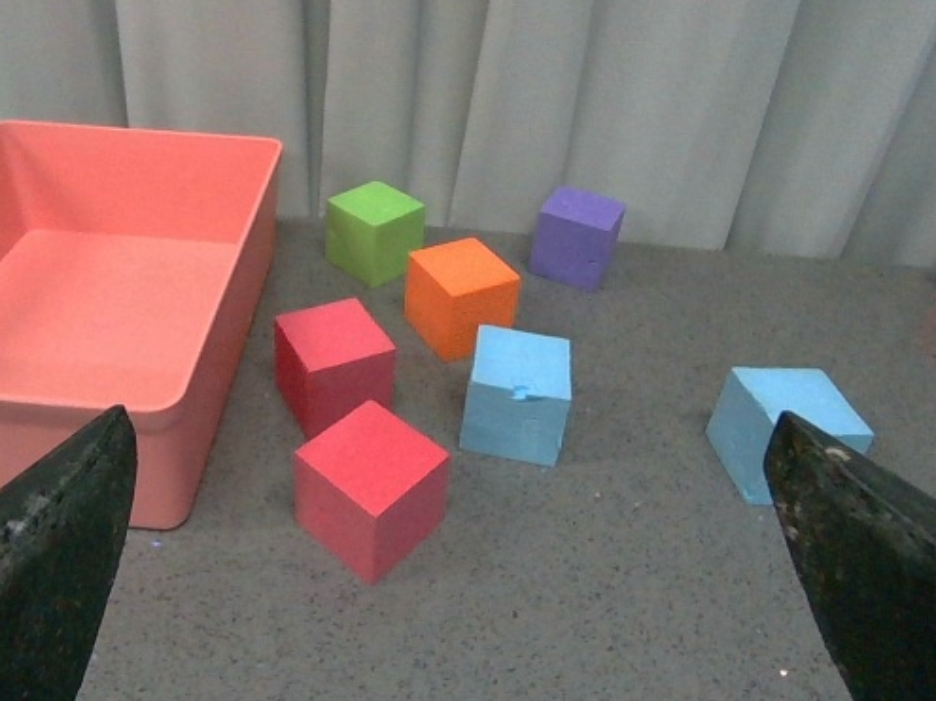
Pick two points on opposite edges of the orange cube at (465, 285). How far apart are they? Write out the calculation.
Actual size ≈ 8.5 cm
Opposite edges: (411, 324), (502, 259)
Size in the image = √((502 - 411)² + (324 - 259)²) = 112 px
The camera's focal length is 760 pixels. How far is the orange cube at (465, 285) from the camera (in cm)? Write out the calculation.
Depth = focal length × actual size / size in the image = 760 × 8.5 / 112 = 57.7 cm
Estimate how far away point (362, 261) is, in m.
0.631
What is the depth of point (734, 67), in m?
0.618
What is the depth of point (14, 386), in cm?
50.6
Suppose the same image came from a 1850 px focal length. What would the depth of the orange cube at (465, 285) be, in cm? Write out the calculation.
Depth = focal length × actual size / size in the image = 1850 × 8.5 / 112 = 140.4 cm
